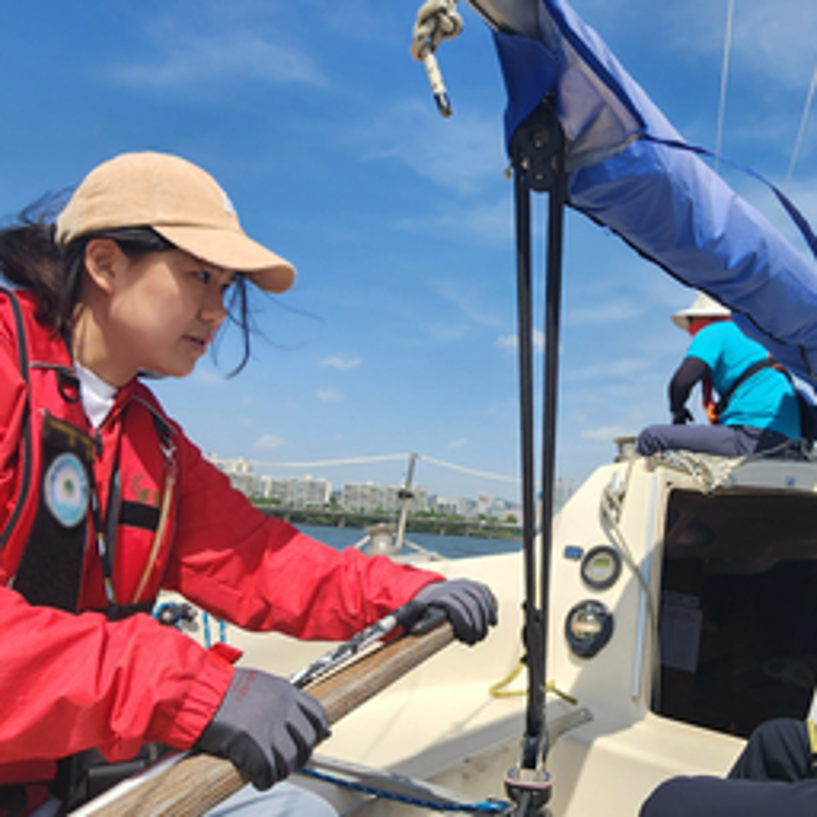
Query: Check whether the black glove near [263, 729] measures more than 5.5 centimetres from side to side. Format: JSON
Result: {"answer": true}
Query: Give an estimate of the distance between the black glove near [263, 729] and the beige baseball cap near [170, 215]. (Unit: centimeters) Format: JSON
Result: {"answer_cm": 54.0}
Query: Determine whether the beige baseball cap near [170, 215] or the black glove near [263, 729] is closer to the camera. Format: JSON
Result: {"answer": "black glove"}
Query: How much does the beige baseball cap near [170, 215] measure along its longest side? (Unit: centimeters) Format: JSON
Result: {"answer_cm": 24.7}
